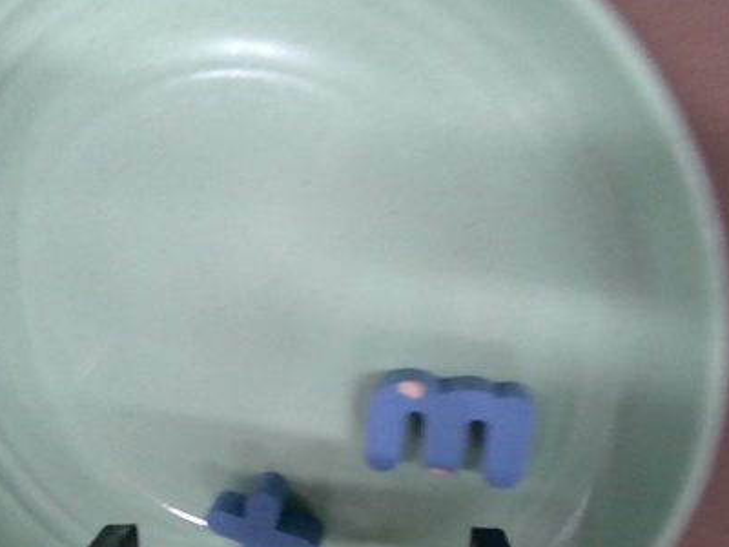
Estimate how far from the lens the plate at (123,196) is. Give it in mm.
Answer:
160 mm
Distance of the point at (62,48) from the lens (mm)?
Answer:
151 mm
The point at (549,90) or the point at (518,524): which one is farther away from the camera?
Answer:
The point at (518,524)
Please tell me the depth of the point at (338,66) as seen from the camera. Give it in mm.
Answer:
145 mm
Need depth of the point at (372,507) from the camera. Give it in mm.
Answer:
171 mm
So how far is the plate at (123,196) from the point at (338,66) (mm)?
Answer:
57 mm
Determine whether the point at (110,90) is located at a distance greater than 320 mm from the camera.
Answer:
No
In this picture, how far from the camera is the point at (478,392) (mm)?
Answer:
152 mm
